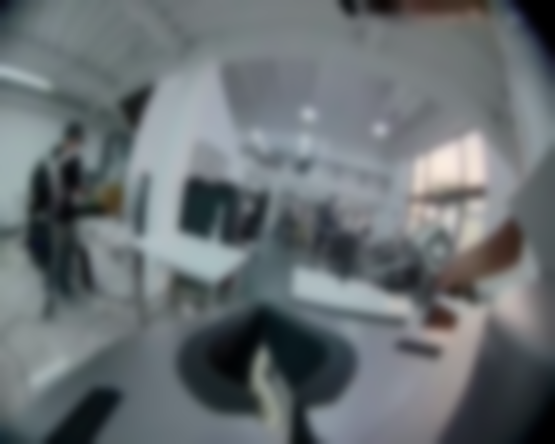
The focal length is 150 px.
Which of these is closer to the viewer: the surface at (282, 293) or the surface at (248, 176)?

the surface at (282, 293)

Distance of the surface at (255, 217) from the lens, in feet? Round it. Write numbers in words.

eight feet

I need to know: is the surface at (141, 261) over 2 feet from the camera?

yes

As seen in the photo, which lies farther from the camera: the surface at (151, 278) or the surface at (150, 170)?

the surface at (150, 170)

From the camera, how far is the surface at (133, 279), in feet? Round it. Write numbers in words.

three feet

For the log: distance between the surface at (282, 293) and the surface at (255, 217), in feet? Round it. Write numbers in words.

four feet

